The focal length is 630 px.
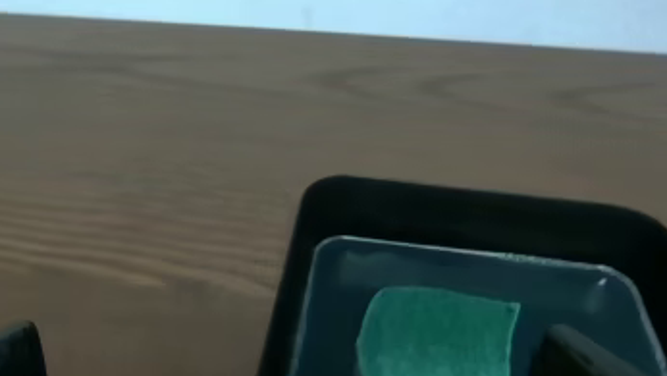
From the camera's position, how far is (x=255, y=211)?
379 millimetres

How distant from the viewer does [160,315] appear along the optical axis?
312 millimetres

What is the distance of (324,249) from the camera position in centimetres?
34.6

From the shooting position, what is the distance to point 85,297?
316 mm

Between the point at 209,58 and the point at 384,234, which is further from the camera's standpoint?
the point at 209,58

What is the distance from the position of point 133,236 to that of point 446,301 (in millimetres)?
179

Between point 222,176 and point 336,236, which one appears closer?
point 336,236

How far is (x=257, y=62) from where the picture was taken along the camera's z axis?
0.537 meters

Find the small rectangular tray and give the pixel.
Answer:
(305, 251)

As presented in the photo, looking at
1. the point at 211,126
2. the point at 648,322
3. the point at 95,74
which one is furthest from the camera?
the point at 95,74

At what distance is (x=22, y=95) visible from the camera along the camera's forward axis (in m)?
0.476

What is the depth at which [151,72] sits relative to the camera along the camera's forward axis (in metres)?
0.516

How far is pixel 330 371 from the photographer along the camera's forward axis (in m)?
0.285

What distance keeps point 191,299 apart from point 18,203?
140 mm

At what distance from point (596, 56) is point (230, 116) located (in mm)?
342

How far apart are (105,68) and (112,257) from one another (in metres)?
0.239

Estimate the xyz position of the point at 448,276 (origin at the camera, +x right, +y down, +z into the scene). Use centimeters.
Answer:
(5.9, 4.6, 33.8)

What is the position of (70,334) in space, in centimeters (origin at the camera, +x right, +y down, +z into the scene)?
(-12.7, 7.0, 29.8)
